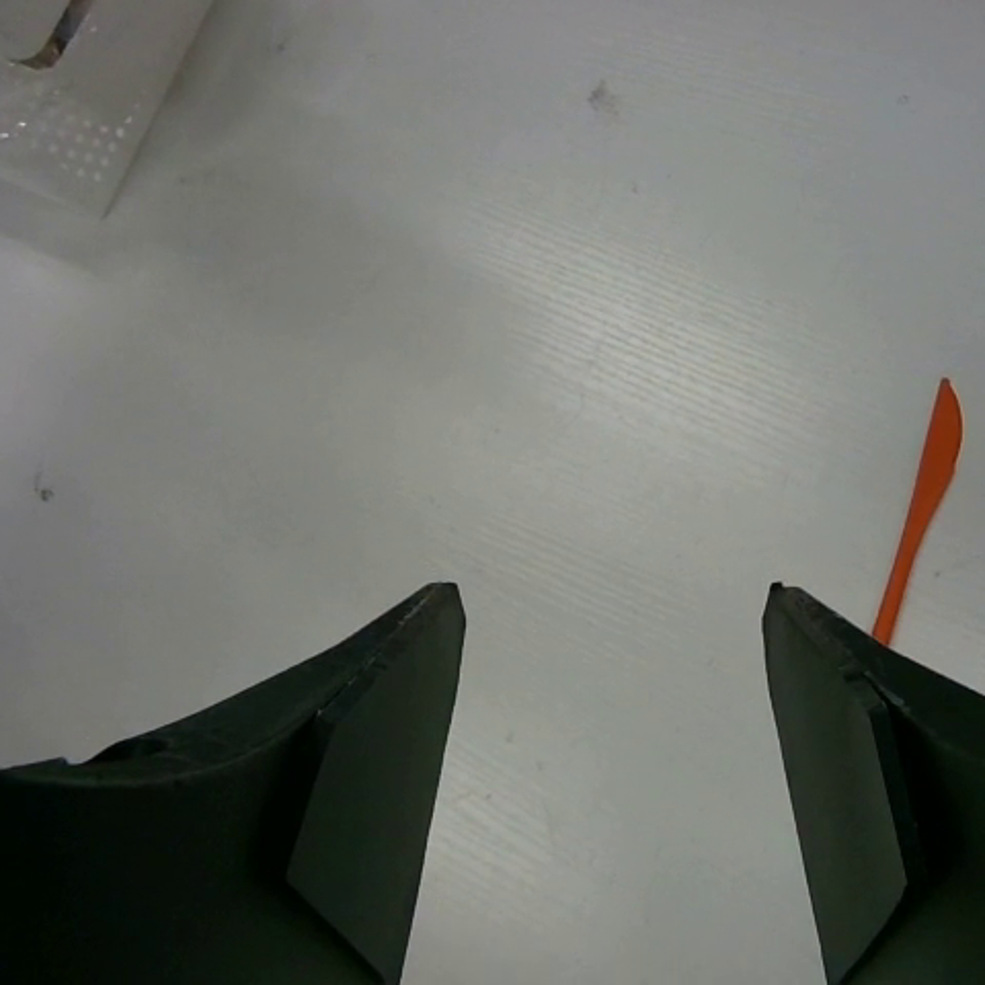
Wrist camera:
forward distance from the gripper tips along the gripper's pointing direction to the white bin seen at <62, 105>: 31.0 cm
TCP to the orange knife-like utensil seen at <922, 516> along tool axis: 12.4 cm
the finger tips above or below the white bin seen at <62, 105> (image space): below
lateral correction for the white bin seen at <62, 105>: left
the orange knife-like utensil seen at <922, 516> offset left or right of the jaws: right 12.6 cm
